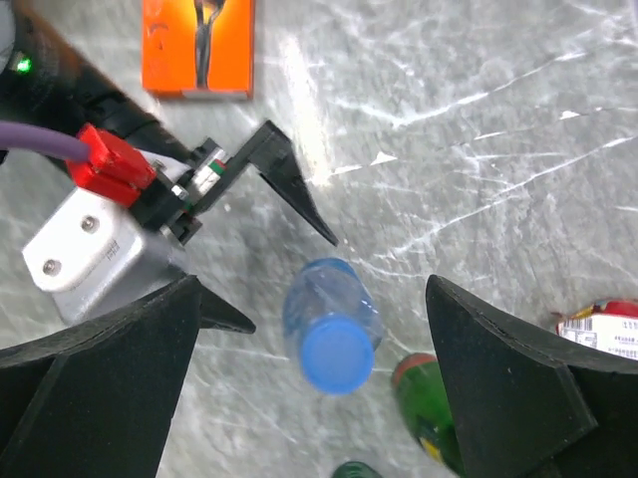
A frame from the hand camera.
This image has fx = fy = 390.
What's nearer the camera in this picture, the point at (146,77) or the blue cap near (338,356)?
The blue cap near (338,356).

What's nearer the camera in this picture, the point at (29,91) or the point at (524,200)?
The point at (29,91).

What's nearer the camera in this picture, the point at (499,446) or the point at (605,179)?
The point at (499,446).

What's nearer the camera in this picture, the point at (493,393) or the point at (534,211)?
The point at (493,393).

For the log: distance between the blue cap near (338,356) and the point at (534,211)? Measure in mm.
320 millimetres.

